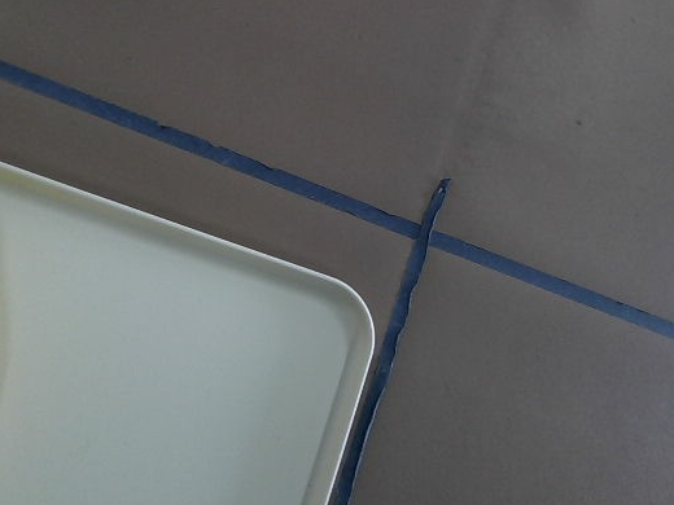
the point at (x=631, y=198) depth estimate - 0.398 m
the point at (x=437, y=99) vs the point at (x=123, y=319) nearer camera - The point at (x=123, y=319)
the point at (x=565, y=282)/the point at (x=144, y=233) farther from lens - The point at (x=565, y=282)
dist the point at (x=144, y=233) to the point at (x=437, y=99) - 0.195 m
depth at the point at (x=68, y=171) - 0.324 m
